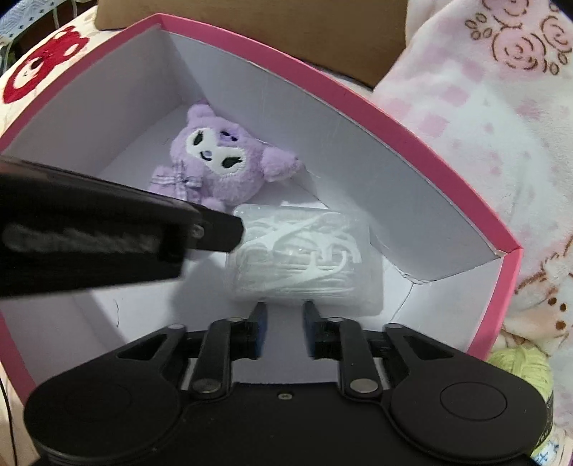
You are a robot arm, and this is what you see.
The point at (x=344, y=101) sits 11.3 cm from the camera.
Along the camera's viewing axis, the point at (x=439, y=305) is 13.7 cm out.
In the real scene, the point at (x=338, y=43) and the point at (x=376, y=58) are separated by 4.0 cm, point to point.
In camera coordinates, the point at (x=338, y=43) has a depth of 19.5 cm.
